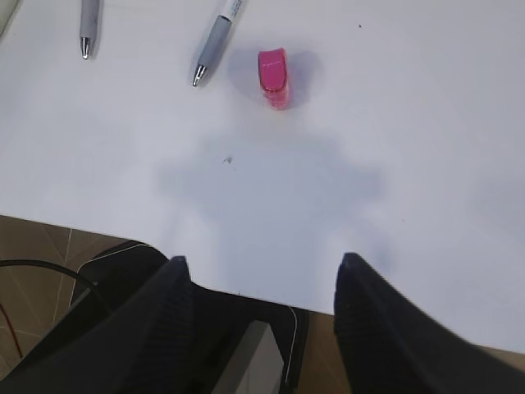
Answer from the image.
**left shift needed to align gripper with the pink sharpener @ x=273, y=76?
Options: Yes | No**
No

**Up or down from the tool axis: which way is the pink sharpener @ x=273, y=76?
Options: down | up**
up

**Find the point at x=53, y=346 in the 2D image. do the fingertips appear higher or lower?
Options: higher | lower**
higher

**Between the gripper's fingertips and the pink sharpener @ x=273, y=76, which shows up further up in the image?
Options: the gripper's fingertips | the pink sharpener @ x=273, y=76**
the pink sharpener @ x=273, y=76

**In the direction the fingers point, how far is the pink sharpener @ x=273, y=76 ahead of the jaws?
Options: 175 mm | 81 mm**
175 mm

